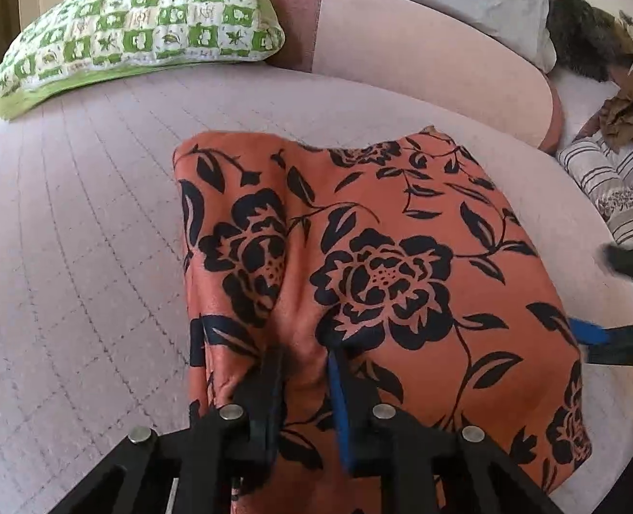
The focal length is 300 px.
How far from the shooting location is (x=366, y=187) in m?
0.175

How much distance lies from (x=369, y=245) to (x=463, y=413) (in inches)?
3.53

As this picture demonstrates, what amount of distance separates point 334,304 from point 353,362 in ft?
0.086

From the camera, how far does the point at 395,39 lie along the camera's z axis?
475 millimetres

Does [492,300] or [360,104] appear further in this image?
[360,104]

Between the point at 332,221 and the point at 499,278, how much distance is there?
9.3 cm

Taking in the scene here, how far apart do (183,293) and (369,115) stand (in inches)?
13.38

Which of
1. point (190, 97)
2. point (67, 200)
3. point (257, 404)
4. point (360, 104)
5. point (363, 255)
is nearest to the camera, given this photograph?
point (257, 404)

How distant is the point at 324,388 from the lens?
110 millimetres

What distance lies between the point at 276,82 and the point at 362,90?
0.149 metres

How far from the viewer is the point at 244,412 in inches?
2.87

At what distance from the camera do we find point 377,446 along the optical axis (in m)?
0.066

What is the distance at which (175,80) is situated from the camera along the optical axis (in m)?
0.354

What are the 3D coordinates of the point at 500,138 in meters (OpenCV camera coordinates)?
(0.393, -0.259, 0.511)

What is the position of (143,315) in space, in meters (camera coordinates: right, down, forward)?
(-0.099, 0.032, 0.148)

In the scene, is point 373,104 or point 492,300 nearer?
point 492,300

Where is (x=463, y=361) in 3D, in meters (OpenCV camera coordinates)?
(0.064, 0.044, 0.112)

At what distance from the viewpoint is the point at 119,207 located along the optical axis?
0.634 feet

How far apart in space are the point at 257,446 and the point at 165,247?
0.505 feet

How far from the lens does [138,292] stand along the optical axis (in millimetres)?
156

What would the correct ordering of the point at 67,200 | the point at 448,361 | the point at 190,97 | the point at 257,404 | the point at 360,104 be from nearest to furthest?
the point at 257,404, the point at 448,361, the point at 67,200, the point at 190,97, the point at 360,104

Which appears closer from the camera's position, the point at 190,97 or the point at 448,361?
the point at 448,361

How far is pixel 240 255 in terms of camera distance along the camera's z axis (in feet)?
0.419
